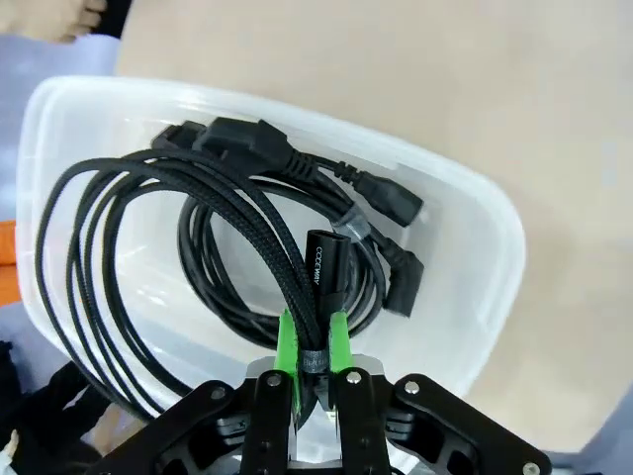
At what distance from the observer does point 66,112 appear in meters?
0.211

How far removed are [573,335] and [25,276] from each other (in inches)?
18.72

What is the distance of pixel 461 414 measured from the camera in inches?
3.42

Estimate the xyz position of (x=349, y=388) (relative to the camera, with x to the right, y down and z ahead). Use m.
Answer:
(0.010, 0.042, 0.099)

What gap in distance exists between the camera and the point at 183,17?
26.3cm

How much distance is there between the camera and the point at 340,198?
0.209 meters

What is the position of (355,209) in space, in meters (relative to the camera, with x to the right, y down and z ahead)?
(0.023, -0.020, 0.211)

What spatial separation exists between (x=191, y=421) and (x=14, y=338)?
285.8cm

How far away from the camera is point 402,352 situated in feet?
0.945

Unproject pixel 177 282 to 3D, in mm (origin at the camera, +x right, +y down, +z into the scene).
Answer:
(-131, 37, 321)

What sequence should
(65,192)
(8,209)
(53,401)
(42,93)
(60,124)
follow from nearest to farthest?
(42,93) < (60,124) < (65,192) < (53,401) < (8,209)

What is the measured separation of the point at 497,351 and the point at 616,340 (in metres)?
0.127

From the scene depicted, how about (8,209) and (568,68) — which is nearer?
(568,68)

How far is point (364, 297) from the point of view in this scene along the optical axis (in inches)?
9.33

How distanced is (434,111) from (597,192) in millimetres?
149

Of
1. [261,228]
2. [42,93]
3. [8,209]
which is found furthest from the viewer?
[8,209]

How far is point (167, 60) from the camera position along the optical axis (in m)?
0.277

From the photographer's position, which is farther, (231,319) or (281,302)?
(281,302)

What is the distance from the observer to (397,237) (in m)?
0.264

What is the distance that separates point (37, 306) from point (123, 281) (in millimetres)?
98

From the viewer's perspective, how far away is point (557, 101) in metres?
0.212

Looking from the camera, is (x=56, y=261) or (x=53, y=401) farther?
(x=53, y=401)

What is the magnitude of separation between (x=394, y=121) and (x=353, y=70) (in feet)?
0.161
